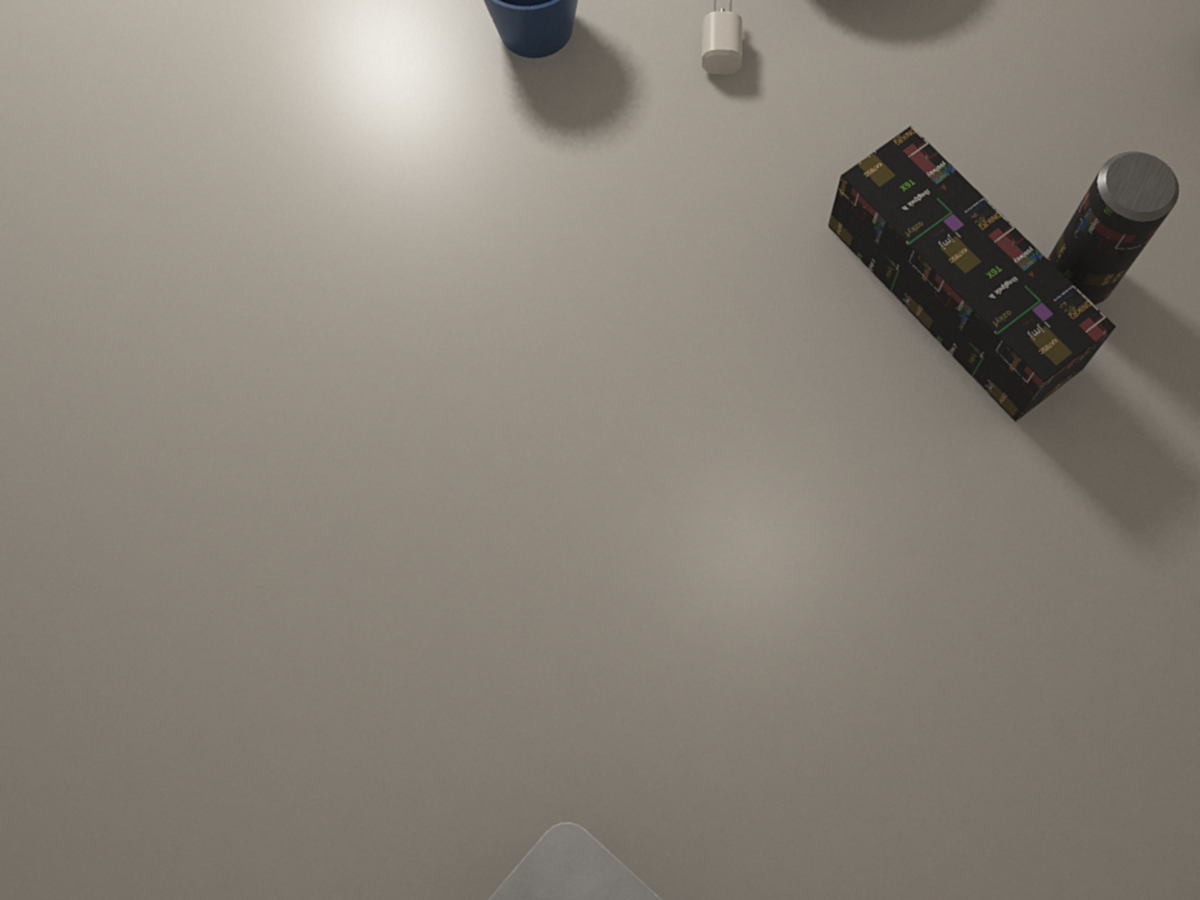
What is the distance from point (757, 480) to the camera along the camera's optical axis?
938mm

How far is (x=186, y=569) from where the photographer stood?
930 millimetres

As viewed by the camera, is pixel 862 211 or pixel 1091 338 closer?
pixel 1091 338

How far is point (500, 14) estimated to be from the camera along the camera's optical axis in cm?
101.5

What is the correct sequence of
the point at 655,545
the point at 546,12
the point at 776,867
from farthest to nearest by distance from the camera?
the point at 546,12 → the point at 655,545 → the point at 776,867

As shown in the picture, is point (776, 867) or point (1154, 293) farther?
point (1154, 293)

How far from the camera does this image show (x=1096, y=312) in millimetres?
894

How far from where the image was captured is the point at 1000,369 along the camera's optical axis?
0.917 m

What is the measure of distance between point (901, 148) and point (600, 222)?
23.4 cm

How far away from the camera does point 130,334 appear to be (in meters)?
0.997

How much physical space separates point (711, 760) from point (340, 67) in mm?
632

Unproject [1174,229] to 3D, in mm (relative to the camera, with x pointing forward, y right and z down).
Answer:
(997, 440, -169)

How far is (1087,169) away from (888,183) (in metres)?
0.195

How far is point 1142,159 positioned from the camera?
0.865m

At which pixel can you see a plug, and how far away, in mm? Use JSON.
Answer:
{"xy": [722, 41], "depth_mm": 1034}

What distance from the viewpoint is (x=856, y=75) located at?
3.461ft

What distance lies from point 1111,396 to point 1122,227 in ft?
0.461

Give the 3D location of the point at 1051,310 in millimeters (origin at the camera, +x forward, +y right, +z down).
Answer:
(895, 311, -96)
